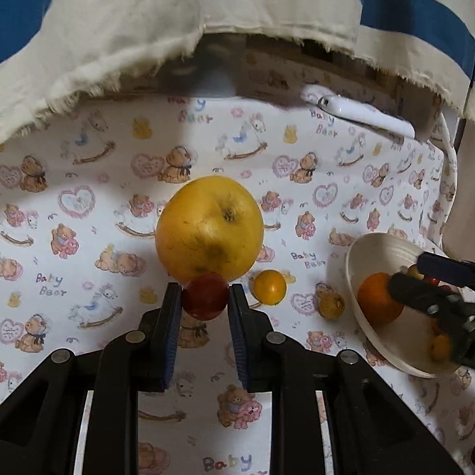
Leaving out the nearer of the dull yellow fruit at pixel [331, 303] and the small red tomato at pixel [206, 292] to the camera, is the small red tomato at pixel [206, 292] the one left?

no

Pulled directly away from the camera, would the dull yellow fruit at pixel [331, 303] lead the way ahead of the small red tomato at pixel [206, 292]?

yes

